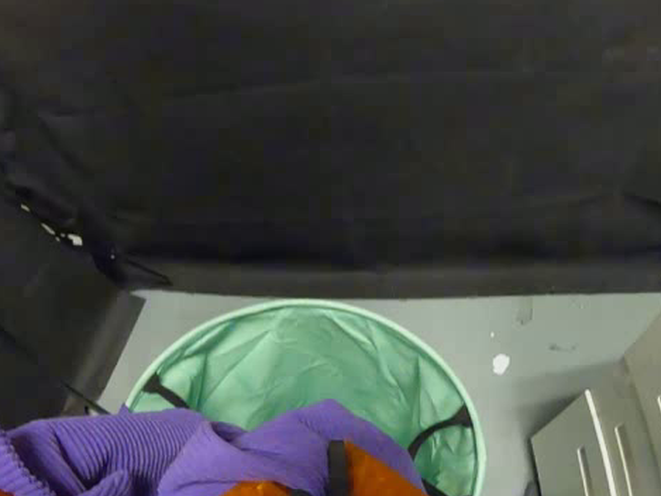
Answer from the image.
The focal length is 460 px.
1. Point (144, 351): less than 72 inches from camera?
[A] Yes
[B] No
A
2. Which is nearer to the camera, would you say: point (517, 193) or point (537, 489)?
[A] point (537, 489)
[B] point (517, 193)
A
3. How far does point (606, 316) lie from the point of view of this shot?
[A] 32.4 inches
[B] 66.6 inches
A
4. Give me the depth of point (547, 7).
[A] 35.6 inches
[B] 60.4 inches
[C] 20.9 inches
C
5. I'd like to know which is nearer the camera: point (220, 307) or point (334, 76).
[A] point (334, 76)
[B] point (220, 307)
A
